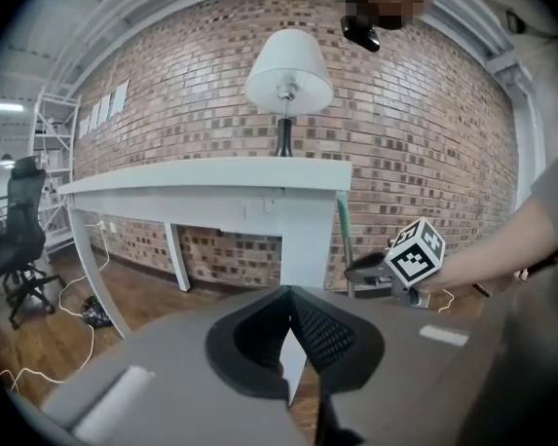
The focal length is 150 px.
I want to know how far pixel (367, 228) is from the camera.
Answer: ~73.8 centimetres.
Give me the depth of pixel (227, 97).
Answer: ~61.0 centimetres.
If I'm looking through this camera, how far away is pixel (402, 160)?
Answer: ~61.5 centimetres.
need distance pixel (402, 160) to pixel (153, 175)
Answer: ~99.7 centimetres.
